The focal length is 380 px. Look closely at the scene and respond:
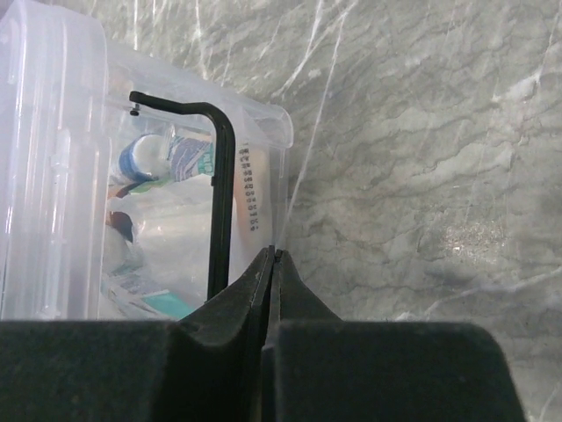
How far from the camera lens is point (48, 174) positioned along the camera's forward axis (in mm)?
118

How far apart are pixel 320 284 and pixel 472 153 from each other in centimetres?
9.6

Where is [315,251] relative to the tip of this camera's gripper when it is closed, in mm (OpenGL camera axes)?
(21, -3, -52)

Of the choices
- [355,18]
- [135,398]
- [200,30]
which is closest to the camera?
[135,398]

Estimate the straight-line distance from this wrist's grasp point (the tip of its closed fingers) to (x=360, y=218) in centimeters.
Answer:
5.5

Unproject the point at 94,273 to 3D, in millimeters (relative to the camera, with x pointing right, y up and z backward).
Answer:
(-59, -20, -122)

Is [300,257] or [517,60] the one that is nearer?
[517,60]

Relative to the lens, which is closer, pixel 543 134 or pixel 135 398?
pixel 135 398

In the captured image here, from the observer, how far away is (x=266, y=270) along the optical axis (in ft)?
0.385

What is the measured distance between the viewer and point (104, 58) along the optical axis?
0.434ft

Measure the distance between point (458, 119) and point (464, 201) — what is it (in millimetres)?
34

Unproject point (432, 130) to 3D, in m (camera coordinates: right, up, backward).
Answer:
(0.065, 0.034, -0.161)

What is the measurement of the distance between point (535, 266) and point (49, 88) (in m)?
0.174

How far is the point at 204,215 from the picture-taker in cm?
19.4

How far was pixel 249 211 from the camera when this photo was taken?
196 mm

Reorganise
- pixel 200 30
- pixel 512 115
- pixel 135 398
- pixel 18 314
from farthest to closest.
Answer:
pixel 200 30, pixel 512 115, pixel 18 314, pixel 135 398

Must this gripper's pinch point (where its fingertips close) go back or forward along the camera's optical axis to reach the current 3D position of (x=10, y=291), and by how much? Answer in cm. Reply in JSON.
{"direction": "back", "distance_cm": 3.2}

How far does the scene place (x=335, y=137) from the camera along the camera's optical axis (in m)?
0.197

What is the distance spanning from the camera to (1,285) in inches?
4.66

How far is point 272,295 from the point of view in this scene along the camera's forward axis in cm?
9.7

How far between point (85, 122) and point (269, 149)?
0.328 ft

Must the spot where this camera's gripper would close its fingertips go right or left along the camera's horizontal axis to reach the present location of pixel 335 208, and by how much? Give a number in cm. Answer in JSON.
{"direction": "right", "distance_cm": 3.0}

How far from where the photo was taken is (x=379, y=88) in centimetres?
18.0

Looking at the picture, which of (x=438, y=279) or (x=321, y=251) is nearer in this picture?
(x=438, y=279)

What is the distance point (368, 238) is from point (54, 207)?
12.7cm

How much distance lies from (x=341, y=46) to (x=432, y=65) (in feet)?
0.181

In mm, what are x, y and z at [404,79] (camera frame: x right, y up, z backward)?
(56, 60, -172)
